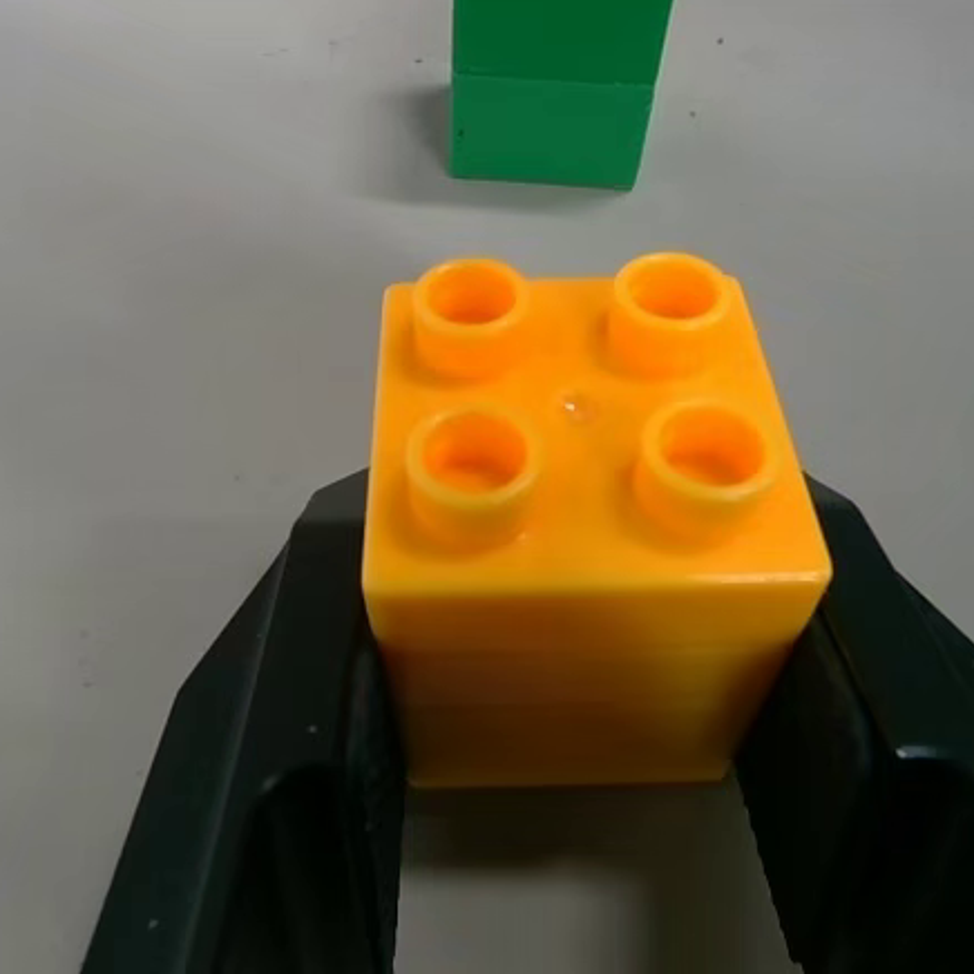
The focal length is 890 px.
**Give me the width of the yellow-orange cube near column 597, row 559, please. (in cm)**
3 centimetres

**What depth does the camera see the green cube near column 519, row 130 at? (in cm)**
14 centimetres

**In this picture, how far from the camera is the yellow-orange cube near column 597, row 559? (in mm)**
63 millimetres

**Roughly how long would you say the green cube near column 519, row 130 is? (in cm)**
3 centimetres

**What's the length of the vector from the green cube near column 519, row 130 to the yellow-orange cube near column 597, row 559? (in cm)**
10 centimetres

